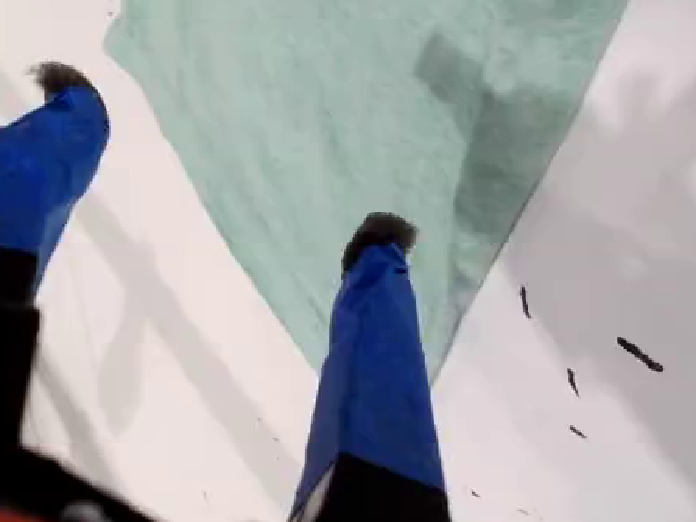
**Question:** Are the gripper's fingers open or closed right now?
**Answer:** They're open.

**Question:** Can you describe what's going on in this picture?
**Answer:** A gripper with two blue-wrapped, dark-tipped fingers is held above a white surface. A pale green piece of cloth lies beneath it, with shadows falling across it and the surface. A few dark marks or bits are scattered on the white area to the right.

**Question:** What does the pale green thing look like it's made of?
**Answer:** Soft fabric.

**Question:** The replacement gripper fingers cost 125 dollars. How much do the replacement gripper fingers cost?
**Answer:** The replacement gripper fingers cost 125 dollars.

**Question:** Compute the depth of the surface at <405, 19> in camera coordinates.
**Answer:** About 26.5 cm

